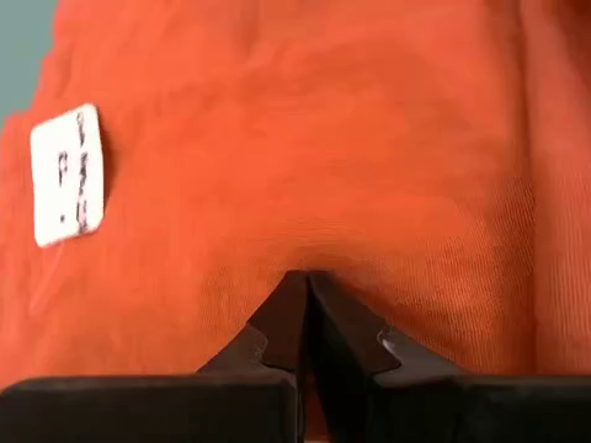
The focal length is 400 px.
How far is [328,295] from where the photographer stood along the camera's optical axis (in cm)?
9.1

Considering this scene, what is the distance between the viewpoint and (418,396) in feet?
0.152

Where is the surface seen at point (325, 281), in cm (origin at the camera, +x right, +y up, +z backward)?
(0.7, -1.5, -10.0)

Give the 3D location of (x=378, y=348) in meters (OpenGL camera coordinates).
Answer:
(0.014, -0.021, -0.066)

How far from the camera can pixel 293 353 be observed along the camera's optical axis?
64 millimetres

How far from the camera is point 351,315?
8.0cm

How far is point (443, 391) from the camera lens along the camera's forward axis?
41 millimetres

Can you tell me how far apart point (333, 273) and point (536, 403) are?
7.2cm

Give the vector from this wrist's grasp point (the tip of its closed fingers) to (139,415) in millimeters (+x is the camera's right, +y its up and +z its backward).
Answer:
(-17, 2, 75)

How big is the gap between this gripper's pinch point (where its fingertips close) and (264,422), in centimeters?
7.4

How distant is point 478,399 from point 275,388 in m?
0.018

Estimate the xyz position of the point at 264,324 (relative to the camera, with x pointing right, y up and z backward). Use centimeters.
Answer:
(-0.6, -1.9, -7.5)

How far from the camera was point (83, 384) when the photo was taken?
0.034 m

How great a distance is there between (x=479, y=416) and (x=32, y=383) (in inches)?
1.60

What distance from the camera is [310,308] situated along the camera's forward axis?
0.091 m

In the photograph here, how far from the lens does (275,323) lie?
0.076m

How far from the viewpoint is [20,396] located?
34 mm

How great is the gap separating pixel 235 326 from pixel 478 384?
0.287ft
